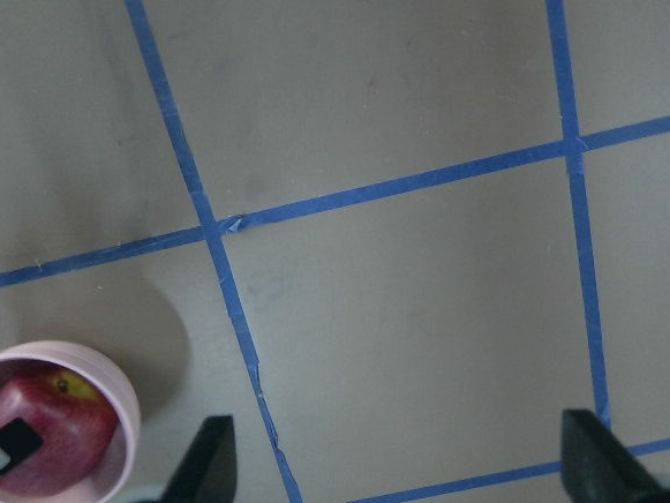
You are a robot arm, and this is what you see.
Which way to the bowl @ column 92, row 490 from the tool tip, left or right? left
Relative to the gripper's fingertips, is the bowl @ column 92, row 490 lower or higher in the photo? lower
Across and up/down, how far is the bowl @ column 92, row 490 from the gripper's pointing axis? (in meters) left by 0.180 m; down by 0.125 m
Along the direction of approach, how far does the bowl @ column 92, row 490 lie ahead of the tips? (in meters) roughly 0.165 m
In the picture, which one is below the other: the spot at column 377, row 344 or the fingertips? the fingertips
